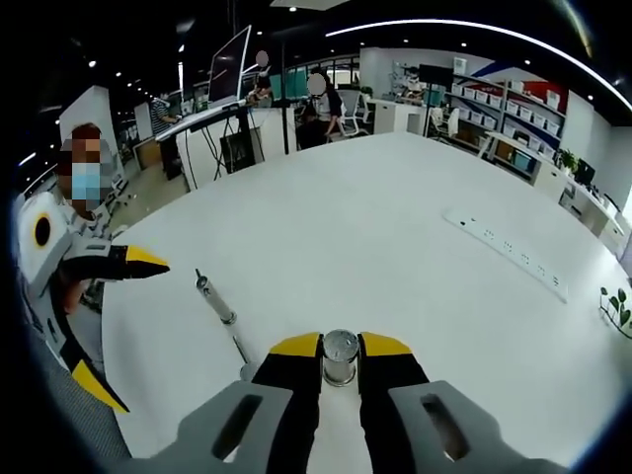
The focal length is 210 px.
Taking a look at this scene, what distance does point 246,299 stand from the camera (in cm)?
21.0

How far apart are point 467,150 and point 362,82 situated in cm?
314.8

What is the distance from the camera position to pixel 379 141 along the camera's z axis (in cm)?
67.2

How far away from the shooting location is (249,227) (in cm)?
30.4

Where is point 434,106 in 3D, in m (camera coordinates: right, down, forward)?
(1.818, -2.345, 2.725)

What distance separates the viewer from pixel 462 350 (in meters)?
0.157

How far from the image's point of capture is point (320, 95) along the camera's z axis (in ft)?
5.473

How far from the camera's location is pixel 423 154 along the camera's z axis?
0.589 meters

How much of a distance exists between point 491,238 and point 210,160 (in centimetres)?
205.0

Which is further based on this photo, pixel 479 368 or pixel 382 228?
pixel 382 228

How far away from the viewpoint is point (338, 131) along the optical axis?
2107 millimetres

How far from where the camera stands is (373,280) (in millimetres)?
229

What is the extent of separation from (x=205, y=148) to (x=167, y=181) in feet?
5.715

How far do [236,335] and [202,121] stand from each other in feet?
1.744

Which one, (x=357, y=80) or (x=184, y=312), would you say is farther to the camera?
(x=357, y=80)

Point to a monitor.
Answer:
[230,64]

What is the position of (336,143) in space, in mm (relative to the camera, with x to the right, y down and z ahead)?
(25, -324, 638)

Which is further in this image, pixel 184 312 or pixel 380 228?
pixel 380 228
